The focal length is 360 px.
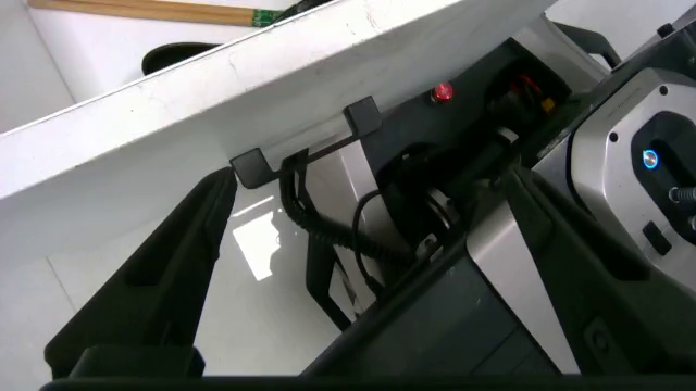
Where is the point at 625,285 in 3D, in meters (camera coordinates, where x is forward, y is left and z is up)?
(0.079, -0.063, -0.019)

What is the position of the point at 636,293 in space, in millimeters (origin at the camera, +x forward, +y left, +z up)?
(77, -64, -20)

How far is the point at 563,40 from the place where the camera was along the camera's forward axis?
45.8 cm

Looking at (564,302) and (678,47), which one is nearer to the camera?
(564,302)

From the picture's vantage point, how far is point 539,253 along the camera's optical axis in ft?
0.353

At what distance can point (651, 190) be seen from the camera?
0.249 m

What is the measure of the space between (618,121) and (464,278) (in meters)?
0.156

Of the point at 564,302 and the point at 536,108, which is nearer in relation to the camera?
the point at 564,302

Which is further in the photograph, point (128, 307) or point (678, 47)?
point (678, 47)

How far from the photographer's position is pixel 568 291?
0.095m

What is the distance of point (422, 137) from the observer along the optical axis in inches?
17.55

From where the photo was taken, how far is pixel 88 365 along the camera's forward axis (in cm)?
6.3

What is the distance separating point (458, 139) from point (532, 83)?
13.1 centimetres

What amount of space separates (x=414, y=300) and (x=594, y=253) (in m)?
0.139

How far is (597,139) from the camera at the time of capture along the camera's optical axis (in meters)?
0.243

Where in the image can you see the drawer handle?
(360,113)

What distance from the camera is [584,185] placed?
0.248m

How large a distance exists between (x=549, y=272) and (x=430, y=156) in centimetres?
35.7
